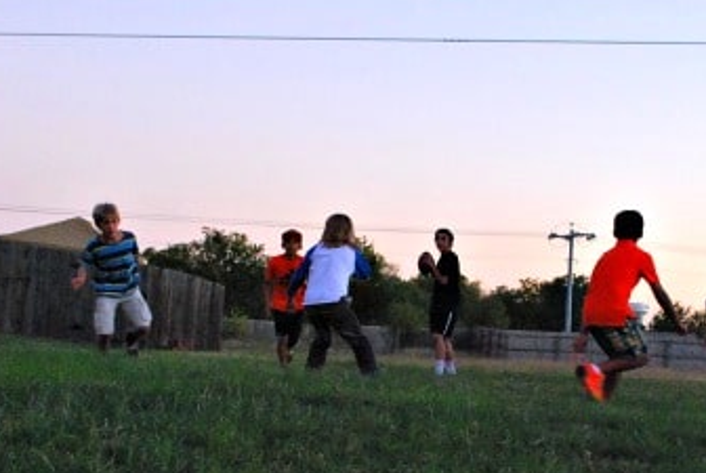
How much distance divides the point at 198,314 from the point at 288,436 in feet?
84.3

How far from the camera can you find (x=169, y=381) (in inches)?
288

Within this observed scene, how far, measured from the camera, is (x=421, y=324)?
53224 mm

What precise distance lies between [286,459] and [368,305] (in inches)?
2102

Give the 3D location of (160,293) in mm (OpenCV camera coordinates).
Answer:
(-4620, 1367, 27485)

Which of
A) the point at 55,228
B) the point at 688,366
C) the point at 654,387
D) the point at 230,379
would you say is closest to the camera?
the point at 230,379

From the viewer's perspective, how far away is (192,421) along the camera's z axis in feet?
18.5

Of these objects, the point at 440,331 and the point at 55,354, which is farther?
the point at 440,331

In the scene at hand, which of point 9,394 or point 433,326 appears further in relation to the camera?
point 433,326

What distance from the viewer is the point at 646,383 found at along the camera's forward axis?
14.1 meters

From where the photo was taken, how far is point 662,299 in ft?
30.1

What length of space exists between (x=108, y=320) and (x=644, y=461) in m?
7.52

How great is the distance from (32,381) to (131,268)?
5.04 metres

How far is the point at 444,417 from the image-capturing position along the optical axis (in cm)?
628

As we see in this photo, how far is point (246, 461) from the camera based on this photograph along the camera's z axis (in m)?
4.90

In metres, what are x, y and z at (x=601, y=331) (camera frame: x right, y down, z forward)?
(2.03, 0.77, 9.39)

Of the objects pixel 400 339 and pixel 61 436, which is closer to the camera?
pixel 61 436

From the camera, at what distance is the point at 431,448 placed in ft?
17.7

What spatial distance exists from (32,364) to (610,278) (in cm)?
459

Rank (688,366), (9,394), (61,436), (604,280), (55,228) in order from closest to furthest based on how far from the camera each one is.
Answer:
(61,436) < (9,394) < (604,280) < (688,366) < (55,228)

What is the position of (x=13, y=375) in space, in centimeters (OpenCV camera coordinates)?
(-214, 88, 720)

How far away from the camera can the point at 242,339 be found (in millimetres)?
41145

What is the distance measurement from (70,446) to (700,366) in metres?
40.7
